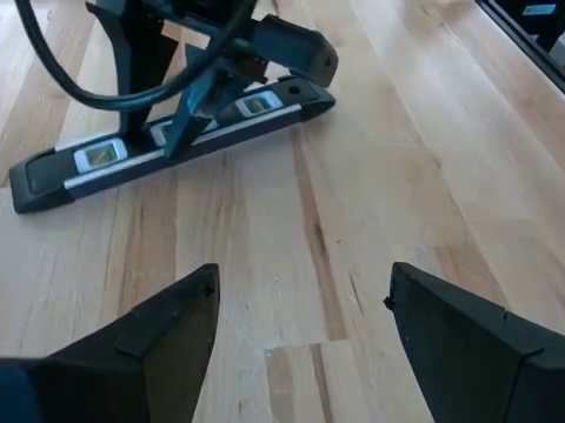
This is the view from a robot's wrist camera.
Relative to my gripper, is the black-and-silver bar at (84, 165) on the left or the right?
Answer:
left
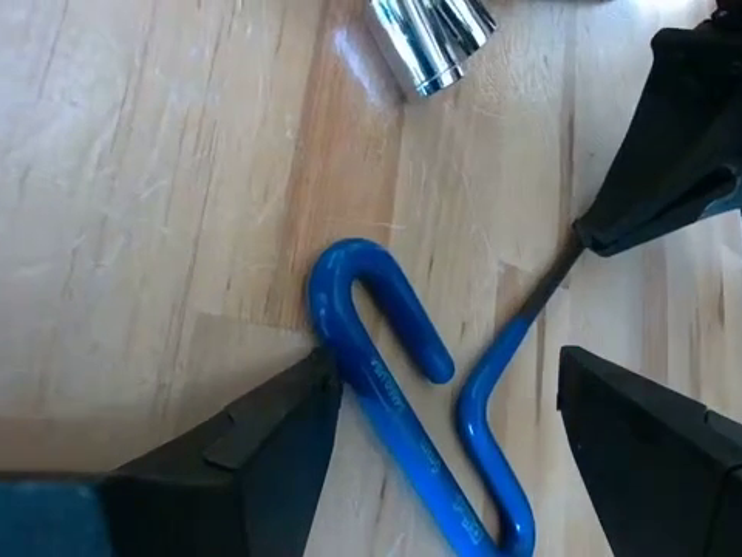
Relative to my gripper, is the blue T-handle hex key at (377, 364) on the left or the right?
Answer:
left
